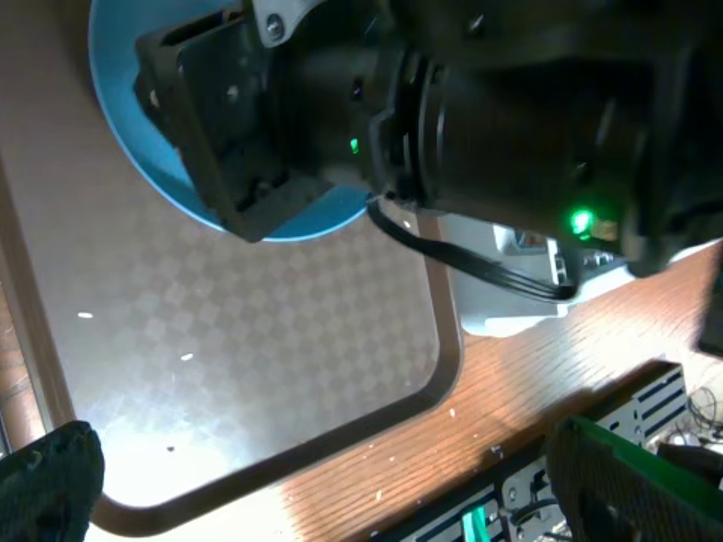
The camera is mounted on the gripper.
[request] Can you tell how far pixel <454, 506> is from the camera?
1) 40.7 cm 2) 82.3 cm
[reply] 1)
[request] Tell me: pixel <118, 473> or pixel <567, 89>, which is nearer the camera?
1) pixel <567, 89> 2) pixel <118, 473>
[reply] 1)
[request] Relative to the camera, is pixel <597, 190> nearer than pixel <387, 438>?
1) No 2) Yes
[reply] 2)
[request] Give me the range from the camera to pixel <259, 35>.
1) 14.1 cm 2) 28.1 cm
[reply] 1)
